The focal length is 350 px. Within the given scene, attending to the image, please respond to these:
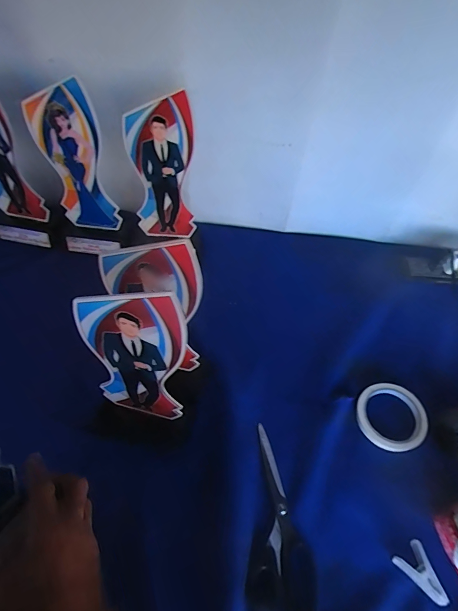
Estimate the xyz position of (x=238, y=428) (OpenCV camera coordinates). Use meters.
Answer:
(0.013, 0.174, 0.501)

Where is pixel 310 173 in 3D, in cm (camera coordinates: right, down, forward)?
(15.1, -24.3, 65.6)

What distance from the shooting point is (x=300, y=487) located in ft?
1.512

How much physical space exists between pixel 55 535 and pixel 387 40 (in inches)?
27.05

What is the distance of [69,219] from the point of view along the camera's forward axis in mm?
639

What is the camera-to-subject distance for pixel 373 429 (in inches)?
20.08

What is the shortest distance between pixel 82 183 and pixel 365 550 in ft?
2.147

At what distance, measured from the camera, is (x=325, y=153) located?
0.626m

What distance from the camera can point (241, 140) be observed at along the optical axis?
59.5 centimetres

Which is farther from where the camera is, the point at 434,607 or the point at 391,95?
the point at 391,95

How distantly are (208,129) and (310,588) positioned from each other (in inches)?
25.14

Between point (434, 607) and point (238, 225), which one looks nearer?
point (434, 607)

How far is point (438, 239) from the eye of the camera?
73.9 cm

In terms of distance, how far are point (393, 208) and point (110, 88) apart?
22.36 inches

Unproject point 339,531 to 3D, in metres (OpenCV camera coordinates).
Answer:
(0.137, 0.279, 0.437)

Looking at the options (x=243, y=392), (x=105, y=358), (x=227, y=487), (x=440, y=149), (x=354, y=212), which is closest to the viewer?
(x=105, y=358)

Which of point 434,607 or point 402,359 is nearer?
point 434,607

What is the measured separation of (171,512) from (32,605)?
0.195 m

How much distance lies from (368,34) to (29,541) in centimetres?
68.8

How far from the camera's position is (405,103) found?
0.545 metres

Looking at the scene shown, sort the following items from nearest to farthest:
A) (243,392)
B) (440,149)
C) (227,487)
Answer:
1. (227,487)
2. (243,392)
3. (440,149)

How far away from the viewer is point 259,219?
74.2 centimetres

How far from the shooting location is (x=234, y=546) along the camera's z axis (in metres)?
0.423
